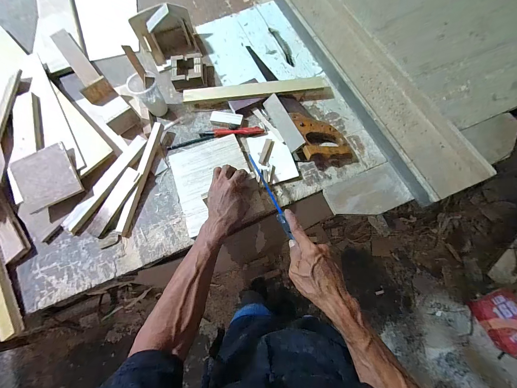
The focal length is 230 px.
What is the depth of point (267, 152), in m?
0.537
